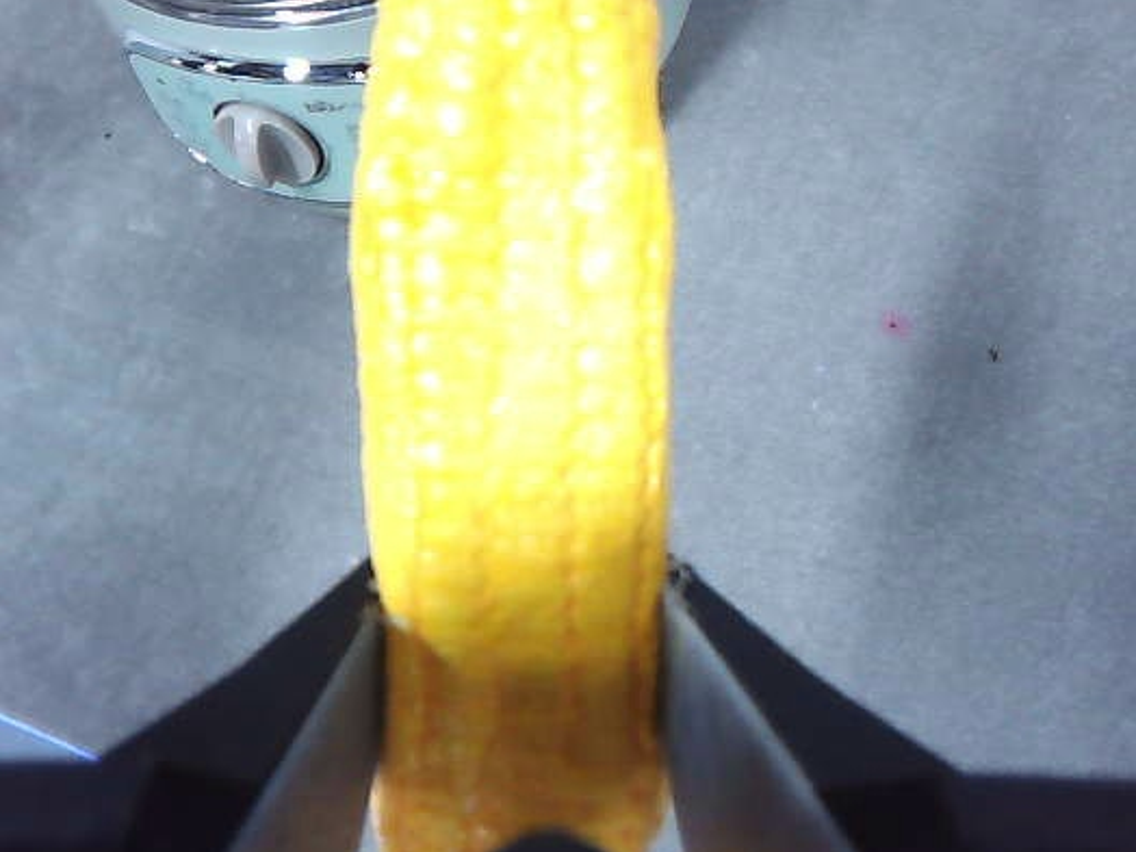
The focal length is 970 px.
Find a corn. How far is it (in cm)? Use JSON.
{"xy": [510, 235], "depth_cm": 10.2}
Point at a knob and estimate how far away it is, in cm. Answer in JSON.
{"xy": [274, 148], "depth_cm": 35.0}
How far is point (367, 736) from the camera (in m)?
0.11
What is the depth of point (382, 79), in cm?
10.2
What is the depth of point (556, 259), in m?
0.10
